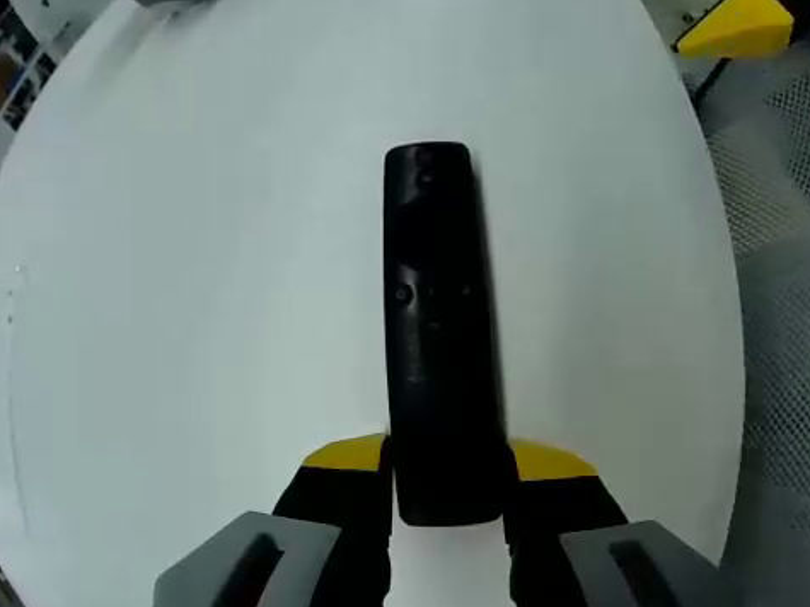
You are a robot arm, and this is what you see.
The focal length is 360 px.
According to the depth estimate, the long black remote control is 10.6 centimeters from the camera.
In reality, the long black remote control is 3.6 centimeters wide.
